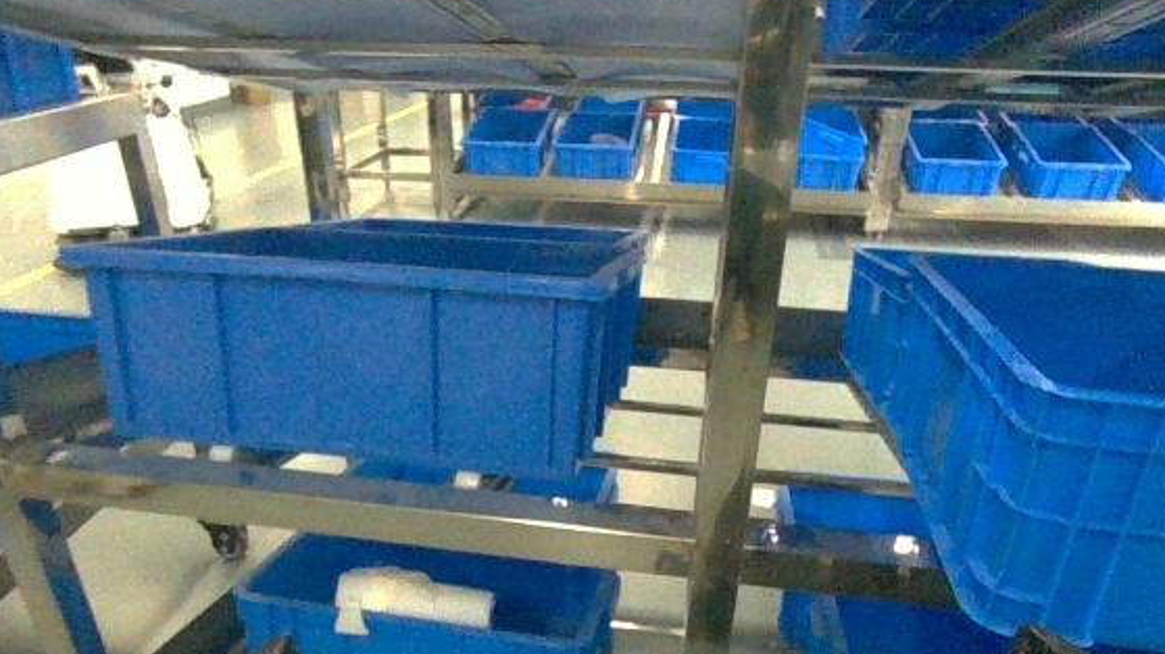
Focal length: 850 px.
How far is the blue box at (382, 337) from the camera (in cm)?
73.9
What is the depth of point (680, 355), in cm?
132.8
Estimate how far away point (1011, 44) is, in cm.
68.0
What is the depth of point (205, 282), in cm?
69.9
